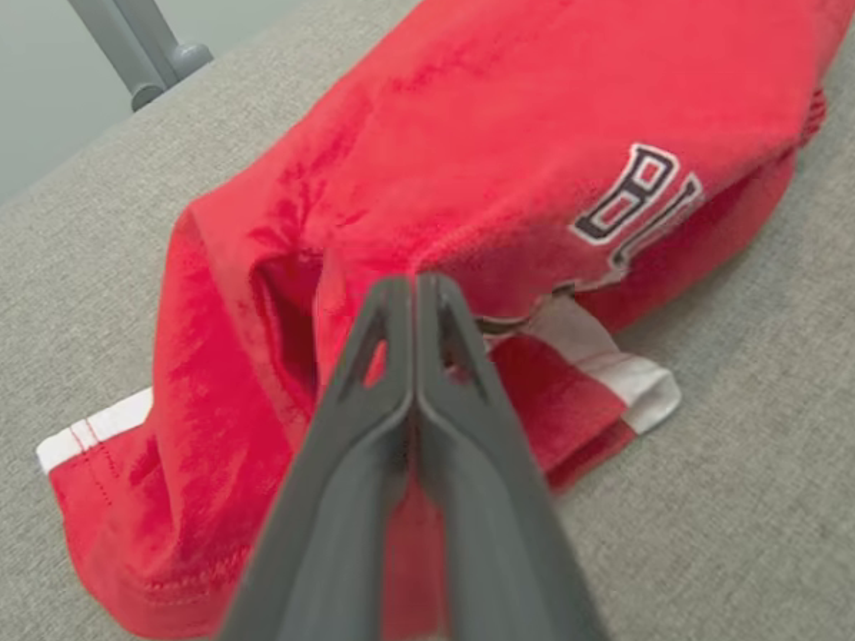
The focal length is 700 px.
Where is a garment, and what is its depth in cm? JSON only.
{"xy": [554, 140], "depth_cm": 14.4}
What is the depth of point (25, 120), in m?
0.602
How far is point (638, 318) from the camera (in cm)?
19.9
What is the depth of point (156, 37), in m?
0.655
